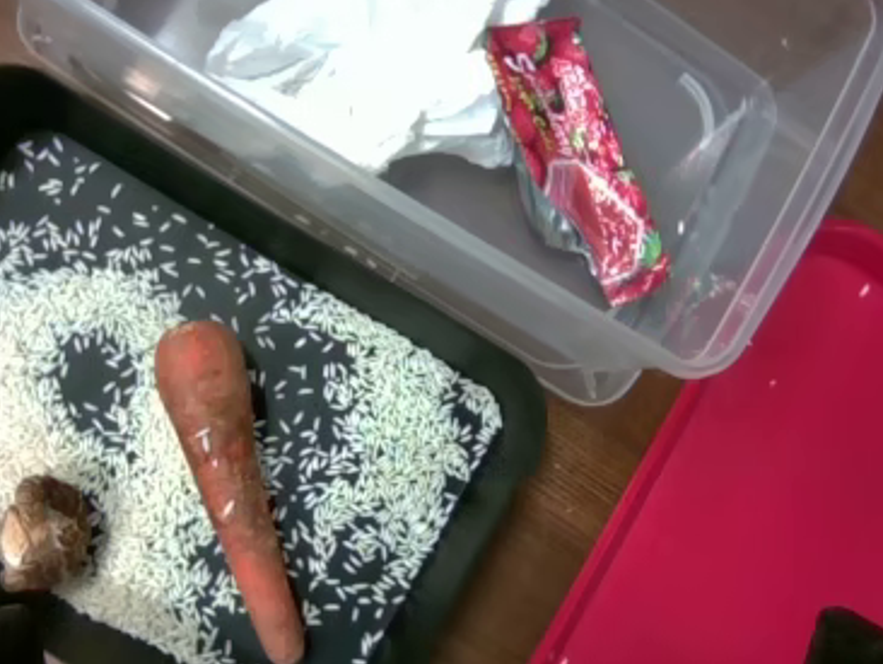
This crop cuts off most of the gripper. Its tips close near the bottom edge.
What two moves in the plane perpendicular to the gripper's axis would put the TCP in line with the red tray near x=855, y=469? Move 20.3 cm right and 13.3 cm down.
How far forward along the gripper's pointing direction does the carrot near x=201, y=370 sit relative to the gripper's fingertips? That'd be 20.3 cm.
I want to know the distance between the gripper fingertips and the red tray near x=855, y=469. My estimate: 34.3 cm.
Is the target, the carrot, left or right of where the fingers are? Left!
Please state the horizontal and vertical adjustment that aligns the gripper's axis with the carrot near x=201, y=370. Go 8.9 cm left and 6.2 cm down.
